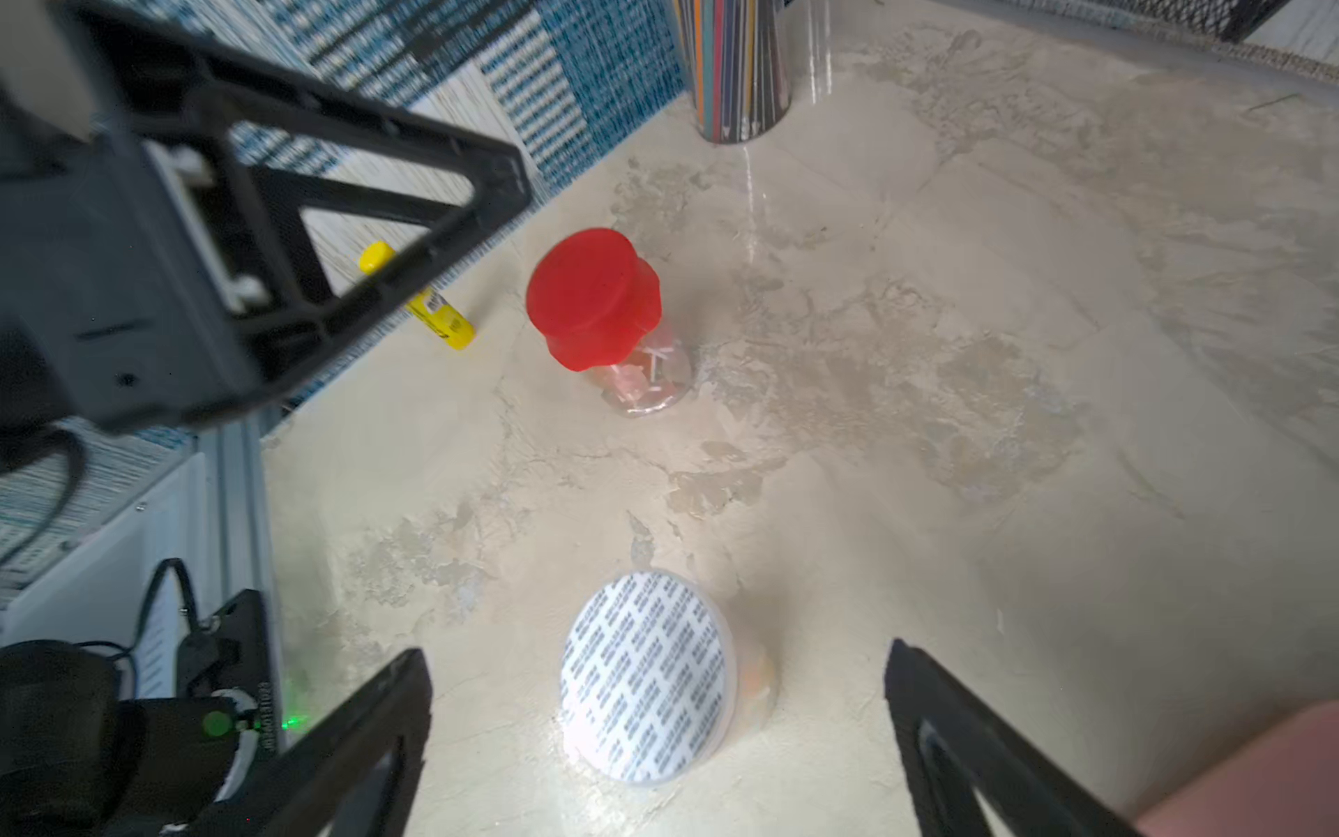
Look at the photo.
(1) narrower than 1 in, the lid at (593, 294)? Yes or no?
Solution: No
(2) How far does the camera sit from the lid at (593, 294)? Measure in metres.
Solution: 0.238
